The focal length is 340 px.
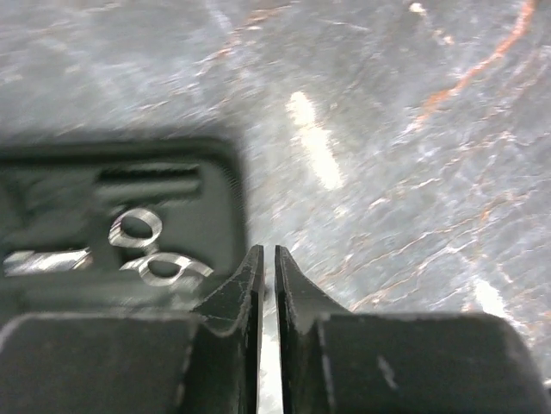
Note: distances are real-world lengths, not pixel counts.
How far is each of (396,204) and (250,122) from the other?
0.350 feet

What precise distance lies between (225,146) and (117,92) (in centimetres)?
6.4

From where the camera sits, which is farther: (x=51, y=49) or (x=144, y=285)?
(x=144, y=285)

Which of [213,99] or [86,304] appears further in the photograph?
[86,304]

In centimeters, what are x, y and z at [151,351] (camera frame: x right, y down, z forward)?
(-1.3, 1.6, 3.6)

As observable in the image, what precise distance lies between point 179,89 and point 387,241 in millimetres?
162

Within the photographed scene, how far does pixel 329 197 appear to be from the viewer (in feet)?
0.697

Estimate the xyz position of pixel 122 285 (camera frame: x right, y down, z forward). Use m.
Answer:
(-0.095, 0.049, 0.210)

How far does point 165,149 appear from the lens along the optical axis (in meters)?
0.184

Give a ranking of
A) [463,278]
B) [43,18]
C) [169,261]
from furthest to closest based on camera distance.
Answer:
1. [463,278]
2. [169,261]
3. [43,18]

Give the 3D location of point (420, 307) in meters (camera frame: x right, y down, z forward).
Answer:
(0.110, 0.075, 0.252)

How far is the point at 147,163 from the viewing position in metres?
0.180

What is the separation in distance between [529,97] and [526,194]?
0.064 metres

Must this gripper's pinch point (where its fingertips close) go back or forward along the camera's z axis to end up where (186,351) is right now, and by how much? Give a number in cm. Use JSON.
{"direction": "back", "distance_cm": 10.7}

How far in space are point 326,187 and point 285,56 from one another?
79 millimetres

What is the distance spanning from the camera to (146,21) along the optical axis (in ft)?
0.551

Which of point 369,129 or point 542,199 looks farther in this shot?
point 542,199

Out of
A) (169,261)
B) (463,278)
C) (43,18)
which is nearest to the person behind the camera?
(43,18)

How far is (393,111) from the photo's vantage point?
195 mm

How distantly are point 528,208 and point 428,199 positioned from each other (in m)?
0.073

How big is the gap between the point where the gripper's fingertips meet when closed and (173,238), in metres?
0.080

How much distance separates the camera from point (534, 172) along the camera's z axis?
0.710 ft

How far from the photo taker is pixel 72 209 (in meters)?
0.191

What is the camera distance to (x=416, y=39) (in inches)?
7.12

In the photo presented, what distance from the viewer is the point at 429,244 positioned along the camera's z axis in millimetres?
231

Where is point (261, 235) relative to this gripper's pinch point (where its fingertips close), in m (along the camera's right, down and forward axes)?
(-0.006, -0.003, 0.070)

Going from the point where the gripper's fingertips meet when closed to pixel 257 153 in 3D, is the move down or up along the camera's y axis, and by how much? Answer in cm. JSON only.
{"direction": "up", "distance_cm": 5.2}
